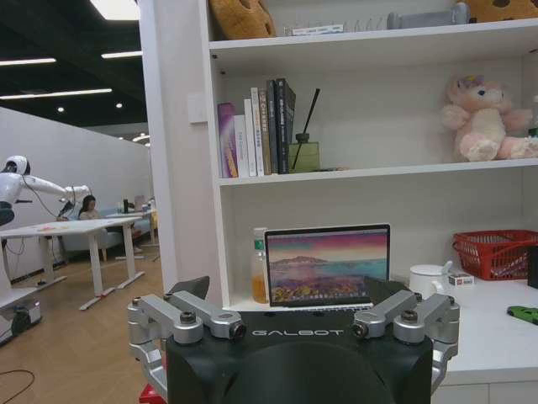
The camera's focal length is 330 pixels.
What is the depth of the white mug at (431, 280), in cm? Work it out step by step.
Real size ≈ 8.3 cm
Edges: (410, 283), (447, 278)
Apparent size = √((447 − 410)² + (283 − 278)²) = 37 px
Depth = focal length × real size ÷ apparent size = 330 × 8.3 ÷ 37 = 74.0 cm
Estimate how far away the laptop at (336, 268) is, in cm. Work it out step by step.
Real size ≈ 29.6 cm
Edges: (267, 271), (388, 266)
Apparent size = √((388 − 267)² + (271 − 266)²) = 121 px
Depth = focal length × real size ÷ apparent size = 330 × 29.6 ÷ 121 = 80.7 cm
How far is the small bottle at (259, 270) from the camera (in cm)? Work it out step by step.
Real size ≈ 20.4 cm
Edges: (259, 228), (259, 302)
Apparent size = 302 − 228 = 74 px
Depth = focal length × real size ÷ apparent size = 330 × 20.4 ÷ 74 = 91.0 cm
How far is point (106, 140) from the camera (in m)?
5.527
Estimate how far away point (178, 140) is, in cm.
110.5
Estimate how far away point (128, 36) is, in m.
5.514
